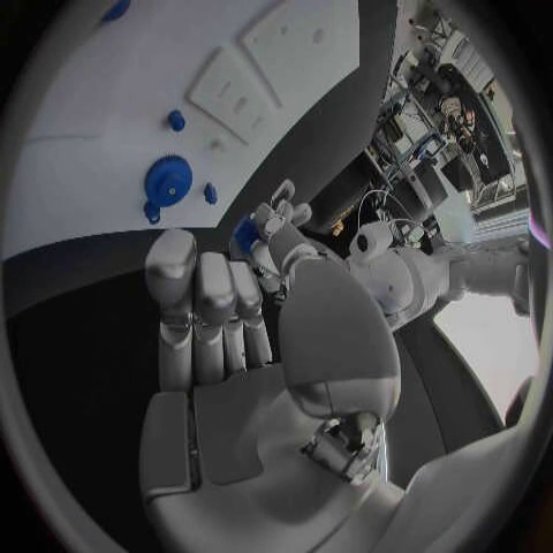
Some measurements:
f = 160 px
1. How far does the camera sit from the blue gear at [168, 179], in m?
I'd say 0.137 m.
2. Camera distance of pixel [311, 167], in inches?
I'd say 15.1 in.
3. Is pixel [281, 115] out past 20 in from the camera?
No.
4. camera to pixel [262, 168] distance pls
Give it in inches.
10.7 in from the camera.
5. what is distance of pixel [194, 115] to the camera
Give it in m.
Its depth is about 0.116 m.
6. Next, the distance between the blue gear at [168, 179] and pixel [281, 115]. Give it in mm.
Around 171 mm, point to point.
